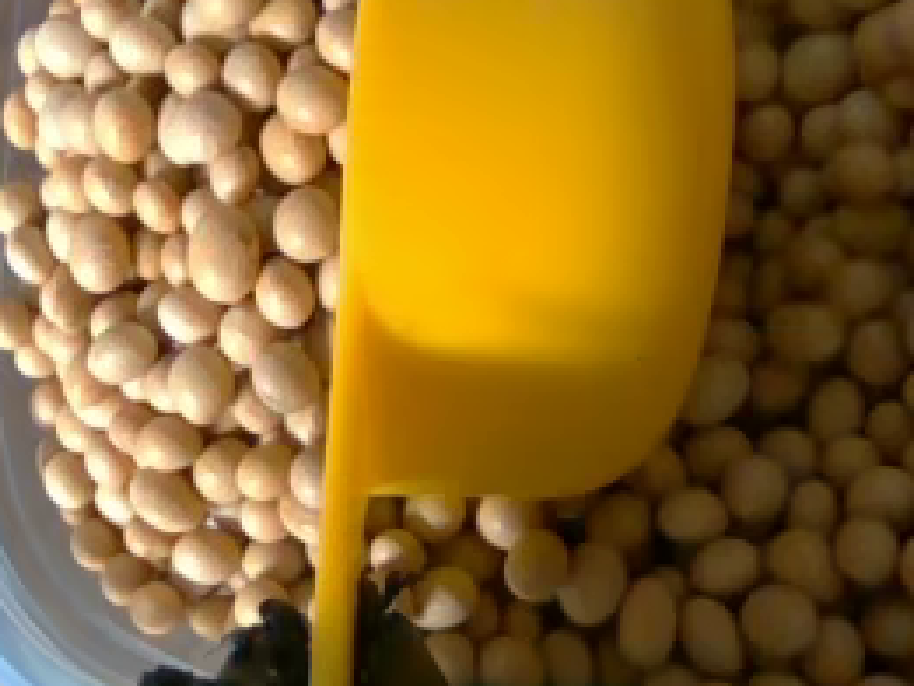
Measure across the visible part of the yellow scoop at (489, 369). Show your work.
True size ≈ 3.1 cm
Edge pixels: (338, 356), (683, 386)
Size in pixels = √((683 − 338)² + (386 − 356)²) = 346 px
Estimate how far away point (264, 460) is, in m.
0.121
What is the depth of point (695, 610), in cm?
10.8
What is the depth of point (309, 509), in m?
0.119
